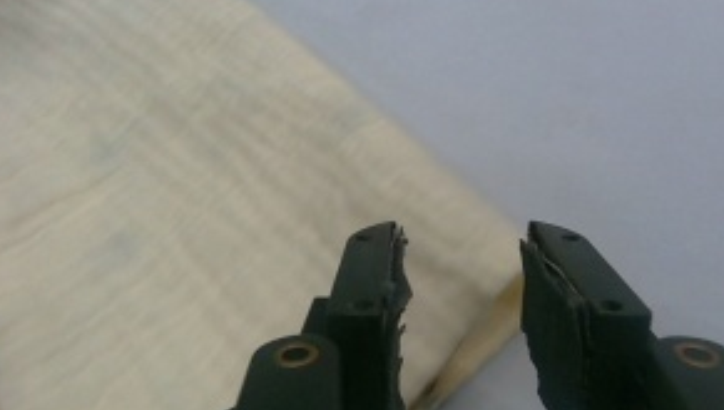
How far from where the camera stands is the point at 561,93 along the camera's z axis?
0.201 m

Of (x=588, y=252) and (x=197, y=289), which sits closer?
(x=588, y=252)

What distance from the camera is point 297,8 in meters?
0.258

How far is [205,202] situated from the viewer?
0.631 ft

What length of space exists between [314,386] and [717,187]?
16.0 centimetres

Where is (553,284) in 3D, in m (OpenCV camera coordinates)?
(0.029, 0.012, 0.080)

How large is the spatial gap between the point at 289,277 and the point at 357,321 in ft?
0.318

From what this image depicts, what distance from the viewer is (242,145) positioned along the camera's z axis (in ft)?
0.672

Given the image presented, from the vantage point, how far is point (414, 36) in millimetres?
234

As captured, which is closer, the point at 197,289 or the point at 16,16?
the point at 197,289

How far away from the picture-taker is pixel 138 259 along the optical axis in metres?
0.184

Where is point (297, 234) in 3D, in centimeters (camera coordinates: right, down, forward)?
(-2.0, 1.0, 17.8)

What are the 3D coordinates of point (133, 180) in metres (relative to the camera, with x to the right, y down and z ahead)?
(-0.082, -0.009, 0.205)

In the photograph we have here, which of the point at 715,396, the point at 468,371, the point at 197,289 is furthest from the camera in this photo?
the point at 197,289

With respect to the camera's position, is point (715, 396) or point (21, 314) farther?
point (21, 314)

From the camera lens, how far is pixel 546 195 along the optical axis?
6.85 inches

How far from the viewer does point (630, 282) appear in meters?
0.150

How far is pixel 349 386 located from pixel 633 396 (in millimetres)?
39

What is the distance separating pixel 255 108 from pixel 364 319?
0.511 feet

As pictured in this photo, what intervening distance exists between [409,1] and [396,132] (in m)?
0.090

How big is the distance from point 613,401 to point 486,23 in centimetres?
19.5

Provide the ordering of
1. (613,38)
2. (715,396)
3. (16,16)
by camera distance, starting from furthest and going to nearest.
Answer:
1. (16,16)
2. (613,38)
3. (715,396)

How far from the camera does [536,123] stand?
0.635 ft
